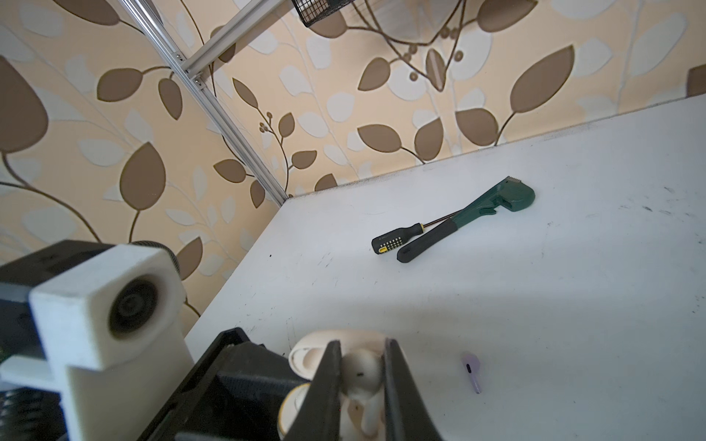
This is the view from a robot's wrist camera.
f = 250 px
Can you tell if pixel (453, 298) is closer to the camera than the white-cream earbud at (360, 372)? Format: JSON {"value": false}
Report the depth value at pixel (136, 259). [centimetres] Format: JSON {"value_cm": 9}
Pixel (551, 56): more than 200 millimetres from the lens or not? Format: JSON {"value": true}
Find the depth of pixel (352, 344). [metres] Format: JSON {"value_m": 0.09}
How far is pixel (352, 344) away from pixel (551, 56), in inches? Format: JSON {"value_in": 22}
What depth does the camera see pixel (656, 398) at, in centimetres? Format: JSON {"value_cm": 19}
